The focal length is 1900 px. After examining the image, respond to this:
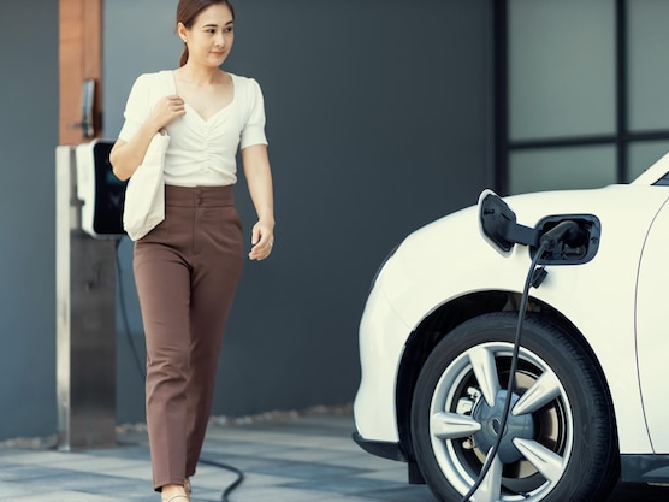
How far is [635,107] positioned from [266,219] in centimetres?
742

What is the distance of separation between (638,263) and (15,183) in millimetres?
5057

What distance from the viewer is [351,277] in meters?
12.6

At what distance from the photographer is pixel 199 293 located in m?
6.56

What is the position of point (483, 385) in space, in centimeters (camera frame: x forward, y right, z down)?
(626, 49, 44)

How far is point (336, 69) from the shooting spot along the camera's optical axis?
490 inches

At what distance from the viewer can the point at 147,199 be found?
6.27 meters

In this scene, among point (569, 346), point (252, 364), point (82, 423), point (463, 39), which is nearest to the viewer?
point (569, 346)

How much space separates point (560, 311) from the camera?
6.04 metres

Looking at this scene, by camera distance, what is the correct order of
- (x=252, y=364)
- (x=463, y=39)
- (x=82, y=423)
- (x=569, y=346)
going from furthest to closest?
(x=463, y=39) → (x=252, y=364) → (x=82, y=423) → (x=569, y=346)

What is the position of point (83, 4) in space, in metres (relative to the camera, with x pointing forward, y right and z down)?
(10.71, -1.41, -1.39)

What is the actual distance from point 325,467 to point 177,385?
2.56m

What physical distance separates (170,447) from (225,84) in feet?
4.34

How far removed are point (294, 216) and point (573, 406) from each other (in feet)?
20.4

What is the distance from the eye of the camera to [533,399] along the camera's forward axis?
6119 millimetres

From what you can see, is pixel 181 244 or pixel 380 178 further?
pixel 380 178

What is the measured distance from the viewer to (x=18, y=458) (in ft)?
31.0

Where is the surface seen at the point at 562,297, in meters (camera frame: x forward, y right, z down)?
(6.03, 0.73, 0.15)

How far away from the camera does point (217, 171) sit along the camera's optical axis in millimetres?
6515

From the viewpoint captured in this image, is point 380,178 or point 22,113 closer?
point 22,113

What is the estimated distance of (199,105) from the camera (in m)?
6.55

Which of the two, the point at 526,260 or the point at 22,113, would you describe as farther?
the point at 22,113

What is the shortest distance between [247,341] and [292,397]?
0.64 m
